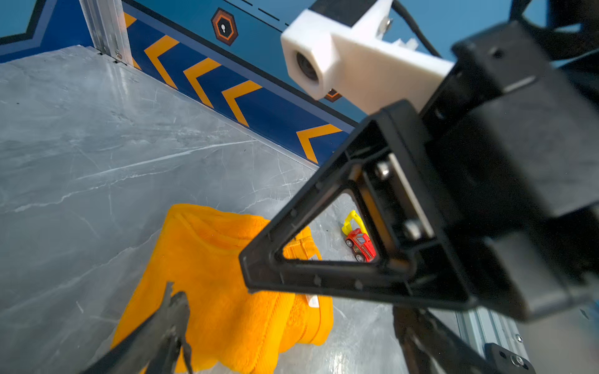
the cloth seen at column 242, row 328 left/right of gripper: left
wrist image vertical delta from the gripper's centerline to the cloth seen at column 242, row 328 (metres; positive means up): -0.063
